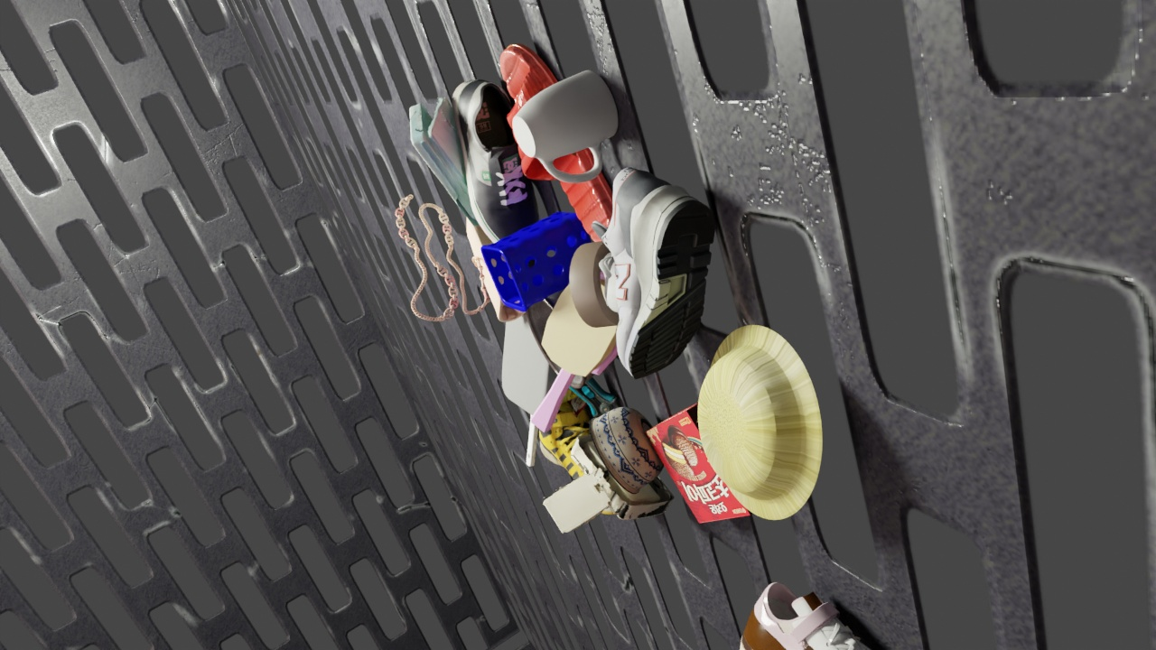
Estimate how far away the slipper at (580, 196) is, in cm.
93.3
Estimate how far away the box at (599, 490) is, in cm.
116.5
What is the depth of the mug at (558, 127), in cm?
84.1
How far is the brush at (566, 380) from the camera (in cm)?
101.9
